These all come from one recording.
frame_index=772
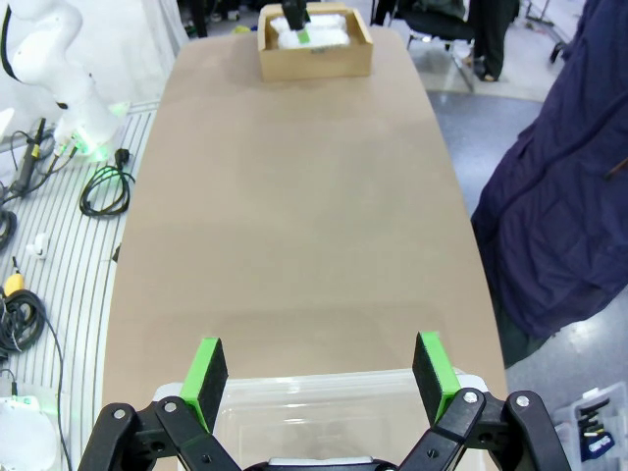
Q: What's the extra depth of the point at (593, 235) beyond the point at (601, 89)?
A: 7.6 cm
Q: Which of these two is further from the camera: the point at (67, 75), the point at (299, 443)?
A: the point at (67, 75)
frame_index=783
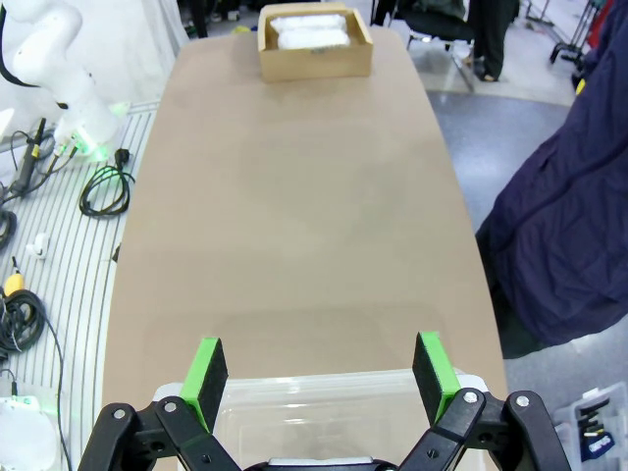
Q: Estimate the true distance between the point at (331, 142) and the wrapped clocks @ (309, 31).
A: 33.4 cm
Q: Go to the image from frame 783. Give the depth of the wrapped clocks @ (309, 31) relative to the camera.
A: 75.0 cm
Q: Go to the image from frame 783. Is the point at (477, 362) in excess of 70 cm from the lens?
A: no
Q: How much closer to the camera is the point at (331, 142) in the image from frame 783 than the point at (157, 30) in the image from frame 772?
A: 89.8 cm
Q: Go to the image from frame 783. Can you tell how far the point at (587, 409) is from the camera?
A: 108.5 cm
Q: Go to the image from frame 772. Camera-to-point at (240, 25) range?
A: 243.4 cm
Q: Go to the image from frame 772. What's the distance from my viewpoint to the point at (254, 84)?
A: 73.9 cm
